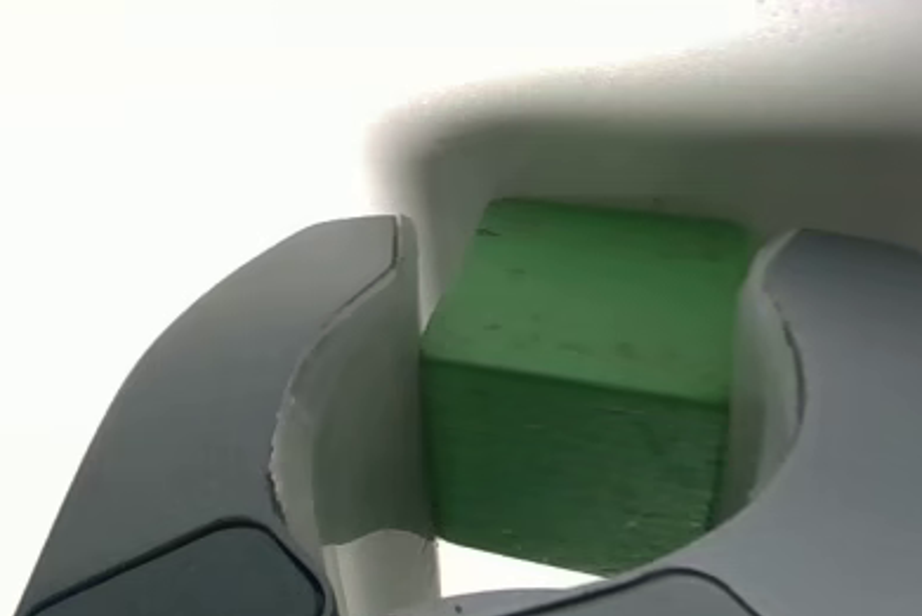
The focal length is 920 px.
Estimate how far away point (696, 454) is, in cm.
10.8
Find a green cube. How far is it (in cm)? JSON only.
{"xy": [583, 383], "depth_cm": 10.8}
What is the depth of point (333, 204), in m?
0.161
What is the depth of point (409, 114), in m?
0.145
